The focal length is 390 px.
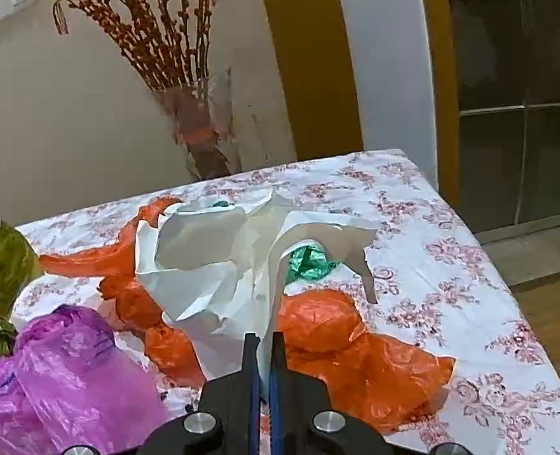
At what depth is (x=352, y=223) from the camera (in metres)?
0.14

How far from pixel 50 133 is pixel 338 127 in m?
0.74

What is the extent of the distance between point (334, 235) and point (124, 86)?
88.0cm

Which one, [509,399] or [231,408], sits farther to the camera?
[509,399]

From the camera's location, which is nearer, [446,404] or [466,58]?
[446,404]

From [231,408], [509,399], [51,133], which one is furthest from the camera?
[51,133]

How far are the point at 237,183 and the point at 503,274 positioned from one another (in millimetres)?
1218

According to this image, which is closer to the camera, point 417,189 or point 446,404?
point 446,404

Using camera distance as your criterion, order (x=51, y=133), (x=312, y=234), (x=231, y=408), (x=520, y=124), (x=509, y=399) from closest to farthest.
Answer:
(x=231, y=408), (x=312, y=234), (x=509, y=399), (x=51, y=133), (x=520, y=124)

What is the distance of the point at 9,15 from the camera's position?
0.71 meters

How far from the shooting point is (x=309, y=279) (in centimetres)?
32.3

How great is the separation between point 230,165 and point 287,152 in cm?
33.6

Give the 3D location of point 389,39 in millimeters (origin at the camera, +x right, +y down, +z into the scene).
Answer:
(255, -436, 813)

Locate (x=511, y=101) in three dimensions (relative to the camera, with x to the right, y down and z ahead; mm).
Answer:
(829, -460, 1180)

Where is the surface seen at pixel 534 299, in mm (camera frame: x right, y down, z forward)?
(908, 243, 1169)

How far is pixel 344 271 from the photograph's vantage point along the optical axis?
32.4 cm

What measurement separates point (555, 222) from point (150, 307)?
177.0cm

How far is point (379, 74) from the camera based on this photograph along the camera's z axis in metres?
0.86

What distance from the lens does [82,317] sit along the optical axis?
243mm

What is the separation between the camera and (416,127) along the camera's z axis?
0.92 metres

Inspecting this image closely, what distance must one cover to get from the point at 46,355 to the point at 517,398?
0.29m

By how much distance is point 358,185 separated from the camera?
0.46 m

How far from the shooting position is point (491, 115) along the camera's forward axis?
3.970 feet
